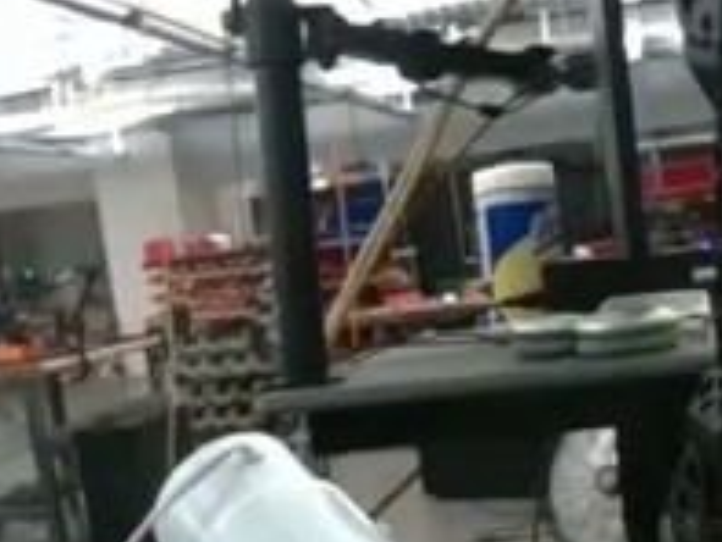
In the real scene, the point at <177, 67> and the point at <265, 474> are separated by 15.3 feet, point to point.
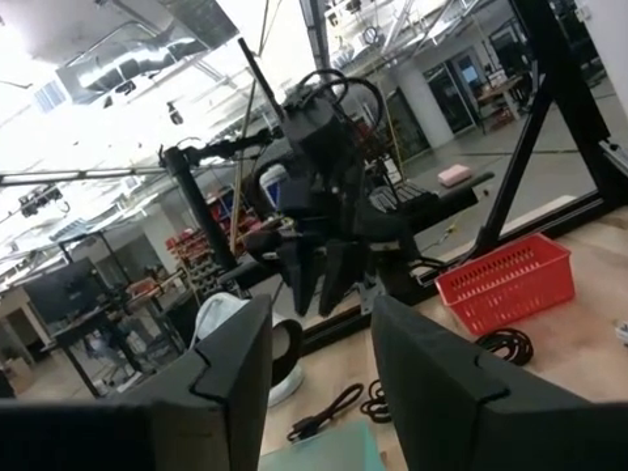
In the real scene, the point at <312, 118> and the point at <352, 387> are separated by 1.1 feet, point to point.
